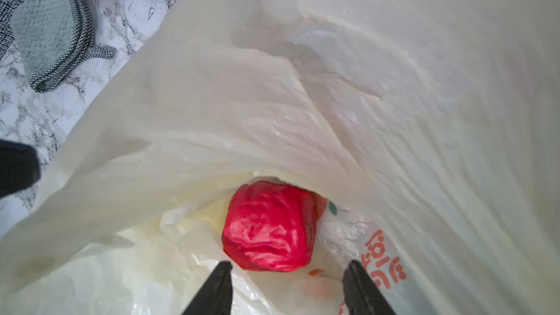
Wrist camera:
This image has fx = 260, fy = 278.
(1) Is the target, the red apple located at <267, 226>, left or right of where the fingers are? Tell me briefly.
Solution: Left, that's it.
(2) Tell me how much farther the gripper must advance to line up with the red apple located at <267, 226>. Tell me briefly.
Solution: Around 0.071 metres forward.
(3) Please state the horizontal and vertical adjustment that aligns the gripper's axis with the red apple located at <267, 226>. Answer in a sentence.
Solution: You'd move 0.016 metres left and 0.046 metres down.
